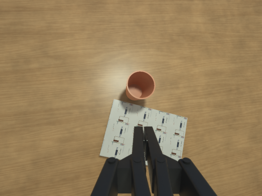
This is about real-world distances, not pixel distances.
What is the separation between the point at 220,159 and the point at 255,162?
11.7 cm

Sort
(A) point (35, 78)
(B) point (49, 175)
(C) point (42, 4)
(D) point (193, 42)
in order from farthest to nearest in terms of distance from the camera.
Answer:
(D) point (193, 42) > (C) point (42, 4) > (A) point (35, 78) > (B) point (49, 175)

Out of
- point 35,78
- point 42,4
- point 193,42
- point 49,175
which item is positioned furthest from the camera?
point 193,42

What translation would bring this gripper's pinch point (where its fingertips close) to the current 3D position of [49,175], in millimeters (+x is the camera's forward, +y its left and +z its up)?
(239, 204, -151)

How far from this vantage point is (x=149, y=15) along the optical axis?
51.1cm

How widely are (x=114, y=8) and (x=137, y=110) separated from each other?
320 millimetres

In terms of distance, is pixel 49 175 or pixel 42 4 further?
pixel 42 4

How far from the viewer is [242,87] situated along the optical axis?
526 mm

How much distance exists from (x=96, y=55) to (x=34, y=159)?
306 millimetres

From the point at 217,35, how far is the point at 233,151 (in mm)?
375

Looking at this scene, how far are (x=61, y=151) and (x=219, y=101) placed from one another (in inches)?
18.54

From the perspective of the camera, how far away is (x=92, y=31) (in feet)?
1.536

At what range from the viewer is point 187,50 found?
20.21 inches

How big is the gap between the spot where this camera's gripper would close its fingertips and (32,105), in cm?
36.5

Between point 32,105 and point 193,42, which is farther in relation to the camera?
point 193,42

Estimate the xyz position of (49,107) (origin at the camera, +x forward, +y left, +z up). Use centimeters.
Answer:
(41.1, 20.6, -2.6)

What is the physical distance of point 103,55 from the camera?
46.1cm

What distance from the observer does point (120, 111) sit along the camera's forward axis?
1.410 ft

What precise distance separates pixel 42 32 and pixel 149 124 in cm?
38.7

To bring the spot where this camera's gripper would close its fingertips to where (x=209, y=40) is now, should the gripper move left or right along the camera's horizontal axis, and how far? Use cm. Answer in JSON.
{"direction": "right", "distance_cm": 25.0}

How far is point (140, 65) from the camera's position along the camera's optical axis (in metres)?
0.476

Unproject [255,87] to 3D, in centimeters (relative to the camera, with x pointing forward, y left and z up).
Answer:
(53.4, -40.9, 3.4)

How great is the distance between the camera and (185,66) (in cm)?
50.2

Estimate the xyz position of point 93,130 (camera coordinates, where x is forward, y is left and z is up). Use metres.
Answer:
(0.421, 0.097, -0.085)

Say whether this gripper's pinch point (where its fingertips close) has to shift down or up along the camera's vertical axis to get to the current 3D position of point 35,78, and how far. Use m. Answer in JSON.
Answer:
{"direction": "up", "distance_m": 0.084}

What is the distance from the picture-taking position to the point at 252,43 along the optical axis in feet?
1.855

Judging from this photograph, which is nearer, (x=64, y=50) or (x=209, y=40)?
(x=64, y=50)
